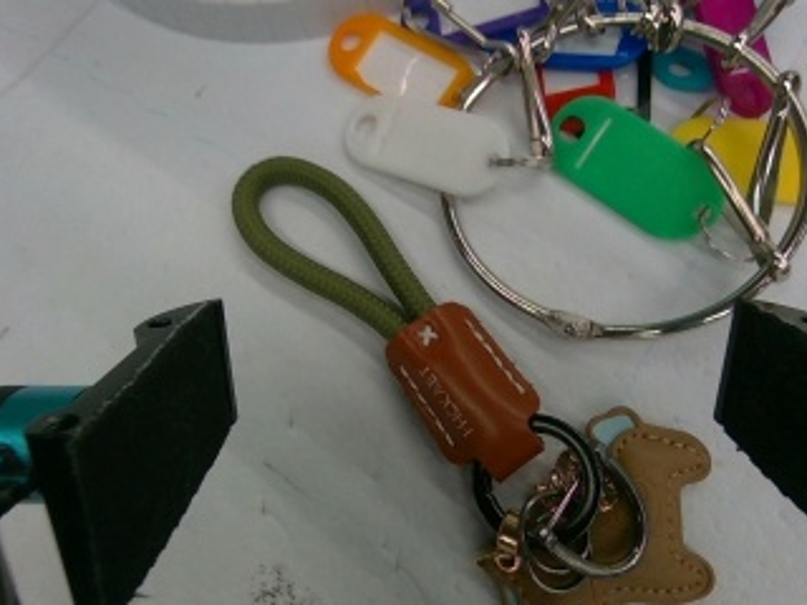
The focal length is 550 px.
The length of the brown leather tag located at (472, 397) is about 4 cm.
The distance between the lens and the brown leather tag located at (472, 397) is 12 cm.
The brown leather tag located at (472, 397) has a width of 2 cm.
